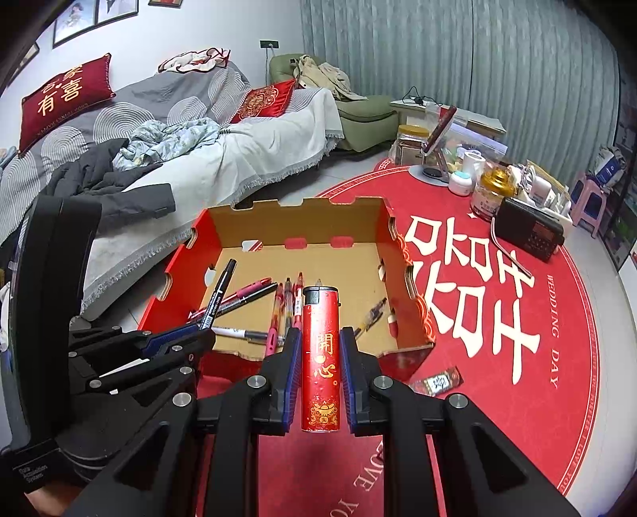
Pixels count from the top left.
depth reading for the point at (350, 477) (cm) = 18
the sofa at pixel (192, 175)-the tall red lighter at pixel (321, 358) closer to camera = tall red lighter
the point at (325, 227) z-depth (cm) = 40
